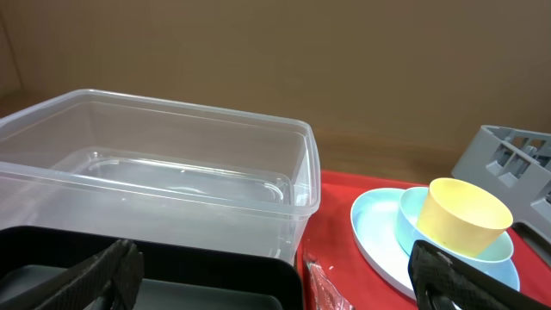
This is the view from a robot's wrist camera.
1. How far are the tips of the gripper jaws from the blue plate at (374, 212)?
32 centimetres.
2. tool tip to the pale blue bowl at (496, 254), distance please
31 centimetres.
3. Distance of the red tray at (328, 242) from the lens?
33 centimetres.
4. How much left-right adjustment before the fingers are lined up with the red tray?
Right: 6 centimetres.
